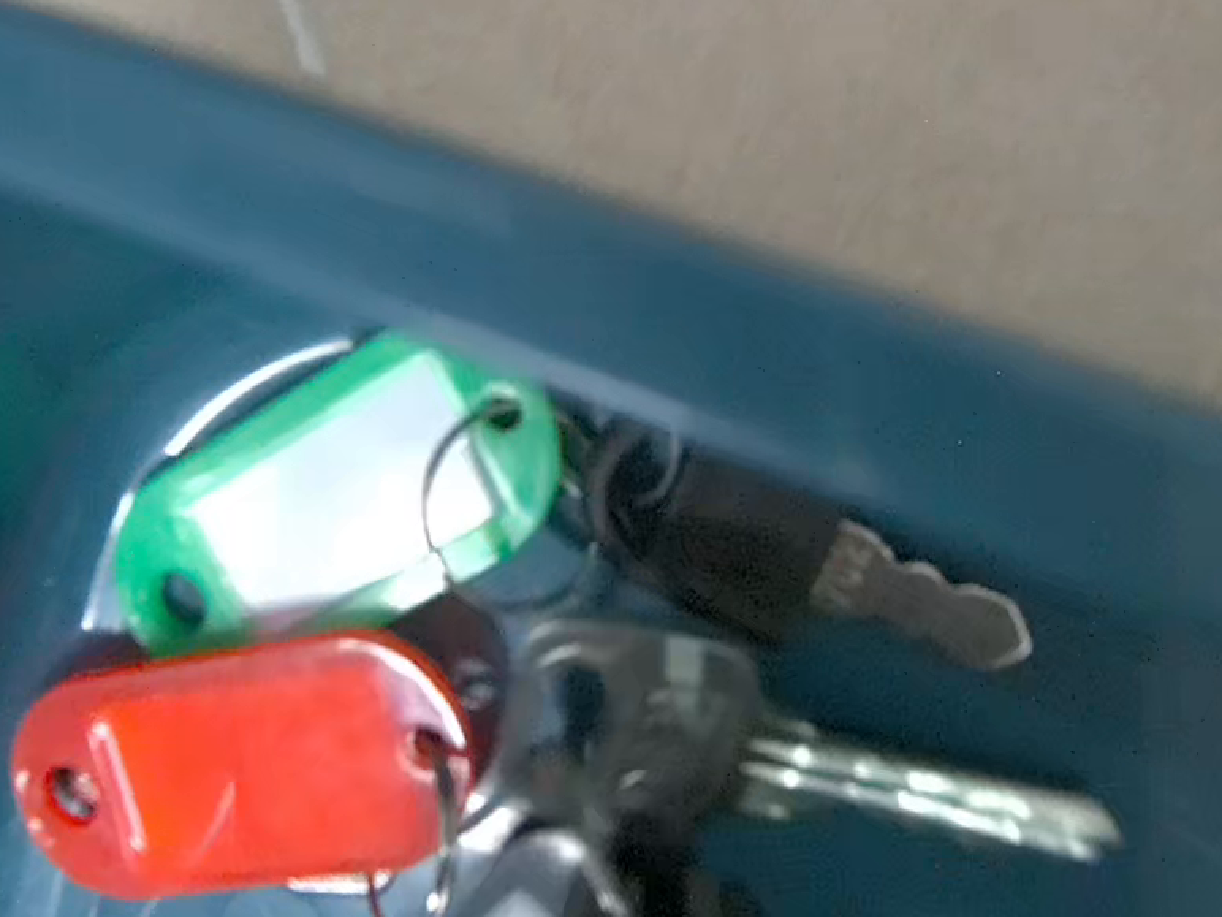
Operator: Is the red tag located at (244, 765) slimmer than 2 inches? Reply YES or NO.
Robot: YES
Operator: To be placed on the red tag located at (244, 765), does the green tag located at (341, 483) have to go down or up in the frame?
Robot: down
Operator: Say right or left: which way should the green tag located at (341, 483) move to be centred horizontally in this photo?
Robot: right
